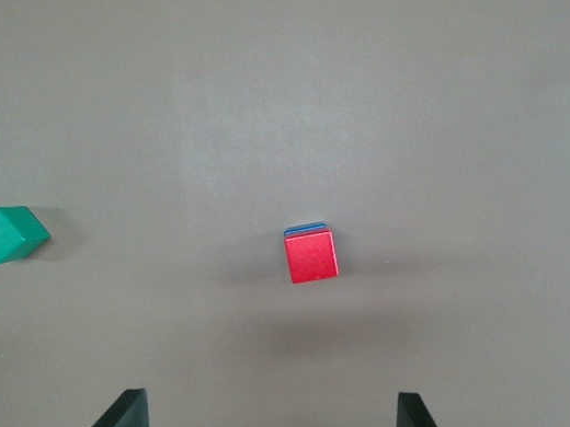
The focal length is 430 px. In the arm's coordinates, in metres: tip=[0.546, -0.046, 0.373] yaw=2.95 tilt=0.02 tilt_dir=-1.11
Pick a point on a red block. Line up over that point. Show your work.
Red block: at (312, 261)
Spot straight below the gripper: (294, 276)
Offset right in the image ≈ 0.019 m
Offset up in the image ≈ 0.016 m
Image right, in the arm's axes = (cos(yaw), sin(yaw)) = (cos(2.95), sin(2.95)) = (-0.982, 0.190)
Image up, in the arm's axes = (-sin(yaw), cos(yaw)) = (-0.190, -0.982)
Move = offset right * image right + offset up * image up = 0.019 * (-0.982, 0.190) + 0.016 * (-0.190, -0.982) = (-0.022, -0.012) m
Goal = tip + move = (0.546, -0.046) + (-0.022, -0.012) = (0.524, -0.058) m
Distance to move = sqrt((-0.022)^2 + (-0.012)^2) = 0.025 m
Already lined up (within 0.02 m)? 0.025 >= 0.02, so no
